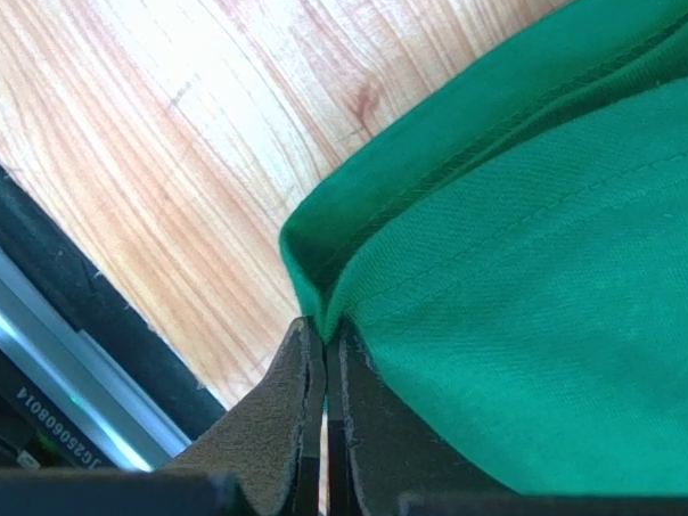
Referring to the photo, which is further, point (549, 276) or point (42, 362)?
point (42, 362)

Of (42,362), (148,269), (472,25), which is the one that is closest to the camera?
(472,25)

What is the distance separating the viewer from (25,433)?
0.714 feet

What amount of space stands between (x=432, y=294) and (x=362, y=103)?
45 mm

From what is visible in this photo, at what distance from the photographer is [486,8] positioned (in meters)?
0.14

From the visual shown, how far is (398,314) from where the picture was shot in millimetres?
170

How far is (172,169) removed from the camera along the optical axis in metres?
0.18

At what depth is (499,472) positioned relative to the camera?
191mm

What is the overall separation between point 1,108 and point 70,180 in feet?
0.08

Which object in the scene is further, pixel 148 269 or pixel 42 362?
pixel 42 362

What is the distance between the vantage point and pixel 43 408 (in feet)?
0.73

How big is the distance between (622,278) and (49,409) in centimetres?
16.8

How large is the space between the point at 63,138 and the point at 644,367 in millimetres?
148

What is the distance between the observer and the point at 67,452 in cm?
22.6

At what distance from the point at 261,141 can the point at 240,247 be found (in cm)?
2.9

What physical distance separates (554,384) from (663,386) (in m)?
0.03

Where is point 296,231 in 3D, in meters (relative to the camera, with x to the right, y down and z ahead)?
(-0.011, -0.006, 0.166)

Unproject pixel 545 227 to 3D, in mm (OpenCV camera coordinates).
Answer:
(43, -7, 159)

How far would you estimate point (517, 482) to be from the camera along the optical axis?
0.632ft

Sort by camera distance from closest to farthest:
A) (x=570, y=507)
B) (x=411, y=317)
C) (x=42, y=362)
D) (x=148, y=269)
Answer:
(x=570, y=507)
(x=411, y=317)
(x=148, y=269)
(x=42, y=362)

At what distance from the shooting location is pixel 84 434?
0.747 feet

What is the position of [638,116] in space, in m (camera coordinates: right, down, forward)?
(0.058, -0.028, 0.145)

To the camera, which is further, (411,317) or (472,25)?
(411,317)
